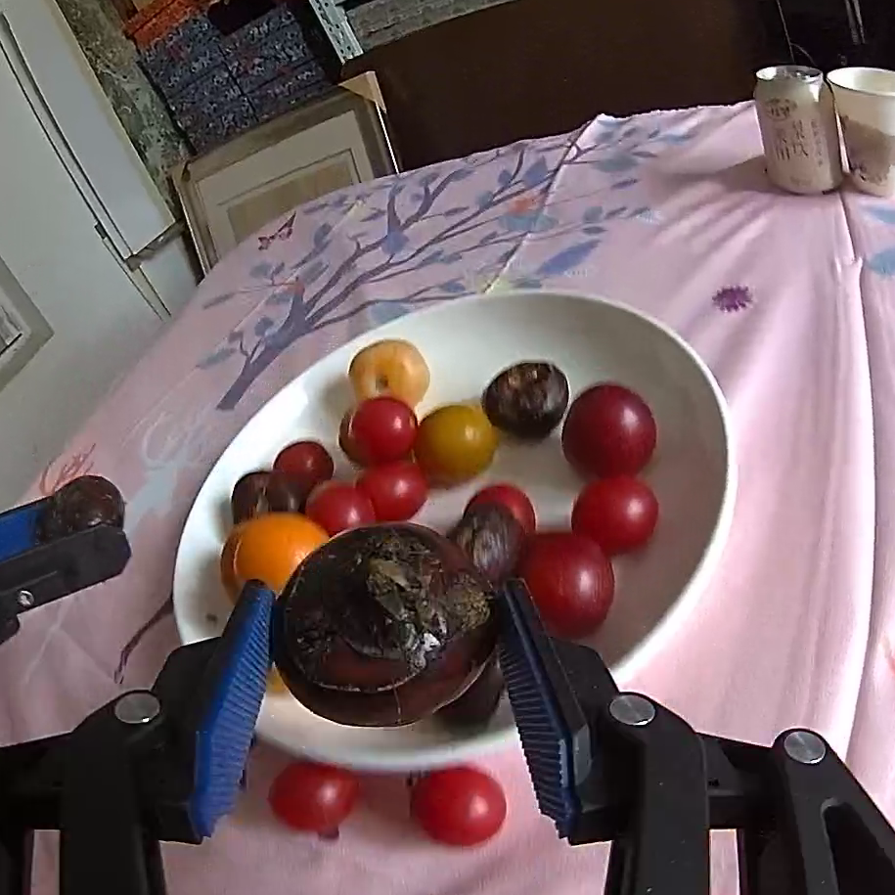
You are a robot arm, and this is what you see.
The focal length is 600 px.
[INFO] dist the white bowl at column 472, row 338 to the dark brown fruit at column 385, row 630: 0.25m
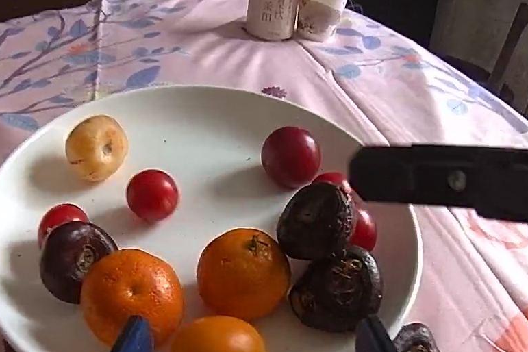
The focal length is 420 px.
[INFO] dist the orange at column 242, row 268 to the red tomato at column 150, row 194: 0.08m
